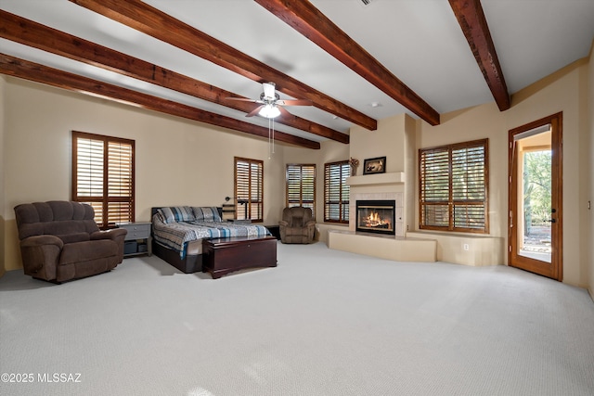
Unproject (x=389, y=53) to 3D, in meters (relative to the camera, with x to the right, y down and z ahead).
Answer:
(1.16, -1.82, 3.42)

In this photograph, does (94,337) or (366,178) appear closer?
(94,337)

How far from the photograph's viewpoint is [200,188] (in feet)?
21.2

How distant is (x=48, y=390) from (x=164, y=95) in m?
4.48

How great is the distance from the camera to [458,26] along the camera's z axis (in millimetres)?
2889

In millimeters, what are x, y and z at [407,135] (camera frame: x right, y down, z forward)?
(2362, -1324, 5793)

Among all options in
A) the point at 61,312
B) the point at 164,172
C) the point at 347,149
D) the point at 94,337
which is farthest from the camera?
the point at 347,149

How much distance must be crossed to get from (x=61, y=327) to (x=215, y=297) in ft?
4.44

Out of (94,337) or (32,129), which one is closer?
(94,337)

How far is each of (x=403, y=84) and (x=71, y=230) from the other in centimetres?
568

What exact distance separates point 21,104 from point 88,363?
4.57m

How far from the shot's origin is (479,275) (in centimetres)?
412

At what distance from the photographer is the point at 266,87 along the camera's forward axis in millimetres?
3842

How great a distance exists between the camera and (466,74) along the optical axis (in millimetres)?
3977

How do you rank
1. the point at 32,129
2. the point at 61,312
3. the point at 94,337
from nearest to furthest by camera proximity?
1. the point at 94,337
2. the point at 61,312
3. the point at 32,129

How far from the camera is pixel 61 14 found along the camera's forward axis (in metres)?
2.77

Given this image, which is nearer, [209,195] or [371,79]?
[371,79]

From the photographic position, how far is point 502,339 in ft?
7.20

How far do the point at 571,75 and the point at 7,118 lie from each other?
320 inches

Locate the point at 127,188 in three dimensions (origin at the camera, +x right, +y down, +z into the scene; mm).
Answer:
(-3327, -182, 5344)

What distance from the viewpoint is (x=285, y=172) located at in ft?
27.0

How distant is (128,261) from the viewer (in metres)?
4.86

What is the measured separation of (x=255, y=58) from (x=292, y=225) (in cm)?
469
